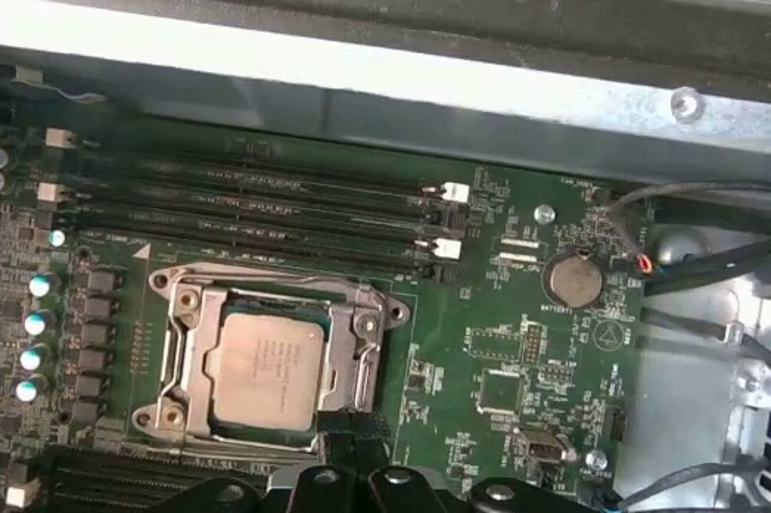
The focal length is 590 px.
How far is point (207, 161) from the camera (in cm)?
23.2
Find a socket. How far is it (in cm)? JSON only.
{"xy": [187, 322], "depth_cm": 23.1}
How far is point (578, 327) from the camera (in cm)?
23.4
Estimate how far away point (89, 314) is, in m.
0.227
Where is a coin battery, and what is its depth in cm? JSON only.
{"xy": [572, 279], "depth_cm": 22.7}
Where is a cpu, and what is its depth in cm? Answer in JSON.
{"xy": [270, 360], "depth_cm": 22.6}
